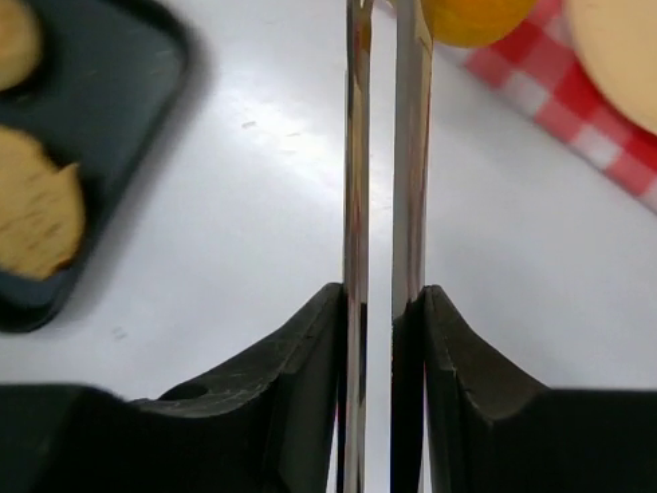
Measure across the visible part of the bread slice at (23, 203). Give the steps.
True span ~ 9.1 cm
Endpoints: (23, 133), (23, 276)
Span in pixels = 276 - 133 = 143 px
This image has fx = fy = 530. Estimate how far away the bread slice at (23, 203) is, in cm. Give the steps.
Distance from the camera = focal length * true span / span in pixels = 530 * 9.1 / 143 = 33.7 cm
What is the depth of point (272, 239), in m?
0.348
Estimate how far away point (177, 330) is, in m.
0.349
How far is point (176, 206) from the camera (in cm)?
35.1
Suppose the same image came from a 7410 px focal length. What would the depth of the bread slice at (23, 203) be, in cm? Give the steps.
Distance from the camera = focal length * true span / span in pixels = 7410 * 9.1 / 143 = 471.5 cm
